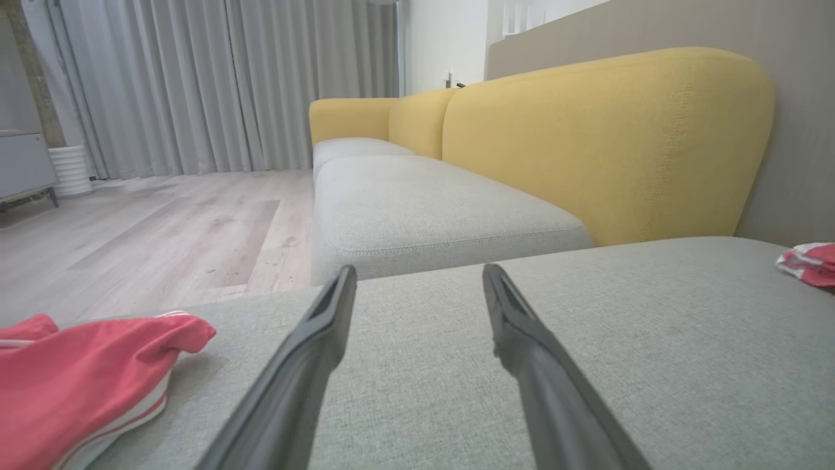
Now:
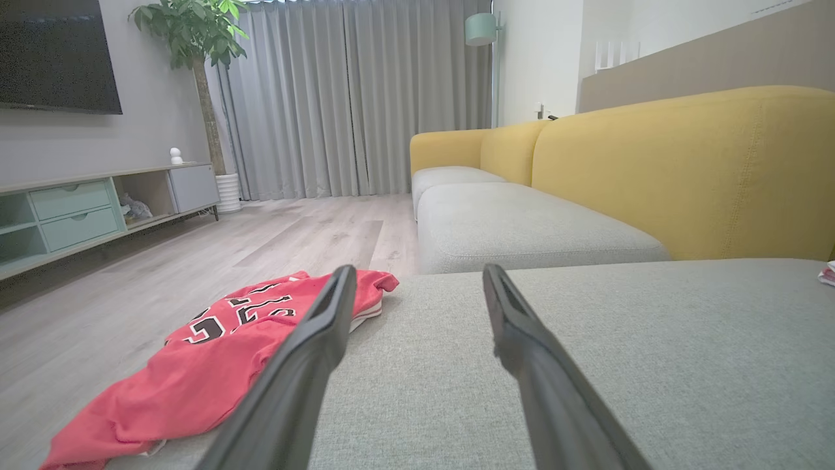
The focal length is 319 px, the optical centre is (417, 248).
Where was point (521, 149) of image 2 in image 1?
[430, 118]
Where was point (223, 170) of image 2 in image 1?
[61, 140]
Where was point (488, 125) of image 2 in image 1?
[395, 94]
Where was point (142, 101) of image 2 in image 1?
out of view
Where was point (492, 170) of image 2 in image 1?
[401, 143]
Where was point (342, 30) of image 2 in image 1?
out of view
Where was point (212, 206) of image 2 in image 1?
[48, 189]
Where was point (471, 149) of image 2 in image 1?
[378, 119]
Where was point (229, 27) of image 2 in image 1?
out of view
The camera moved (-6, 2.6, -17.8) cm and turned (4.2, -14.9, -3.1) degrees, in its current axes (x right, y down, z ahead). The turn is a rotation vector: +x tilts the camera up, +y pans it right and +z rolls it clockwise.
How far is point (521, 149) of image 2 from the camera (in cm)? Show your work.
Same point in image 1: (430, 118)
Lens distortion: small
Corrected for the turn = (430, 118) rotated by (-4.2, 14.9, 3.1) degrees = (521, 142)
Shift in y = 142 − 149 = -7 px, too small to triangulate
Depth by eye ≈ 183.8 cm
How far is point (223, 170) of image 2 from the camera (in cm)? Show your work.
Same point in image 1: (61, 140)
Lens distortion: too large to triangulate
Depth by eye ≈ 313.7 cm
